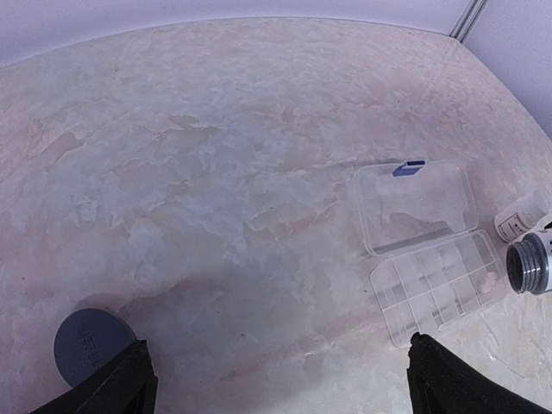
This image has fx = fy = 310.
- Distance from camera: which is greater, the spot at 253,52 or the spot at 444,213?
- the spot at 253,52
- Now find how far the spot at 253,52 is from the spot at 444,213.
- roughly 277 millimetres
- what is distance of the spot at 120,231 to the camera
- roughly 191 millimetres
- Tell me how far into the scene the spot at 103,257 sits, measured from the camera.
- roughly 180 millimetres
- What's the z-distance of the spot at 311,290 from the camera?
- roughly 198 millimetres
- Distance of the spot at 306,291 from the lens?
- roughly 197 millimetres
- Estimate the camera's range to the spot at 329,87.
- roughly 320 millimetres
- How much distance lies between the spot at 311,290 and the spot at 306,291, point to point?
- roughly 4 millimetres
